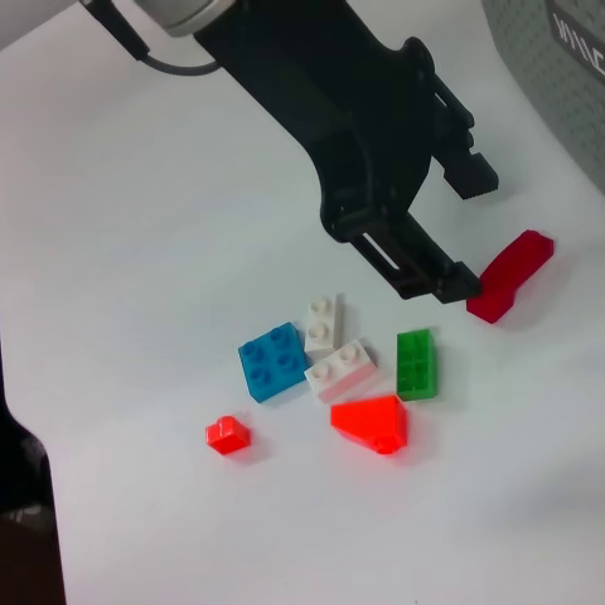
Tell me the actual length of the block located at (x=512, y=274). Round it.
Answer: 5 cm
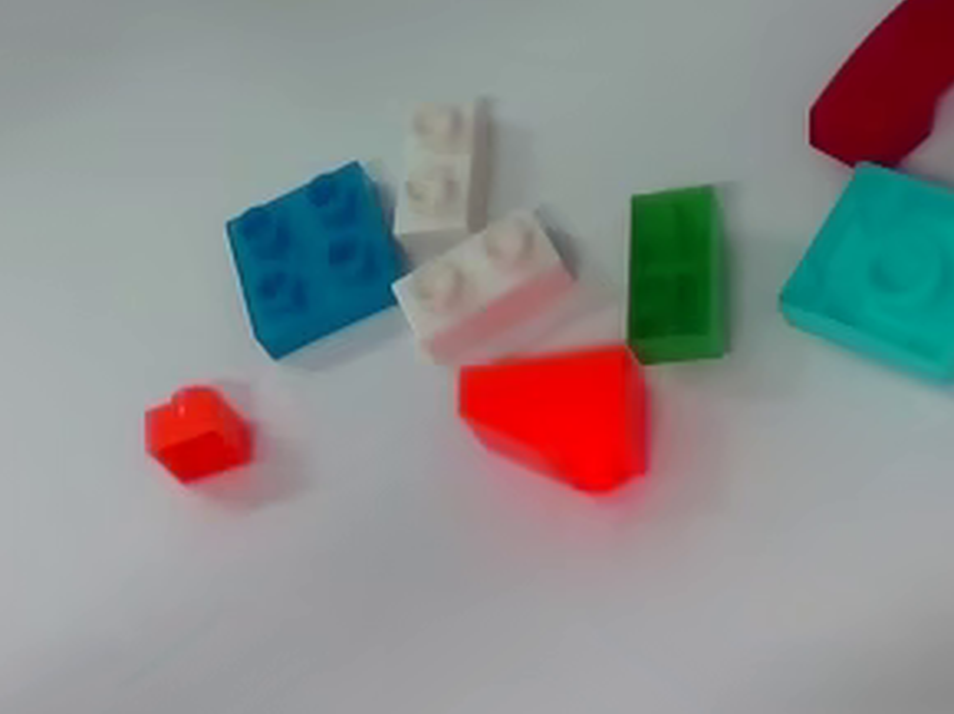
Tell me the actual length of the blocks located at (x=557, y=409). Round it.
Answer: 3 cm
